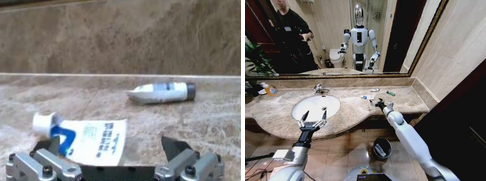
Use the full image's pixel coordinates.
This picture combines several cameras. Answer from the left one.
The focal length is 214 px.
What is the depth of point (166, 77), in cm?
41.7
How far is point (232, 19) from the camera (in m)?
0.359
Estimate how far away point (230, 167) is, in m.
0.239
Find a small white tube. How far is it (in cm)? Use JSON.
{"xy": [160, 91], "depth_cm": 34.6}
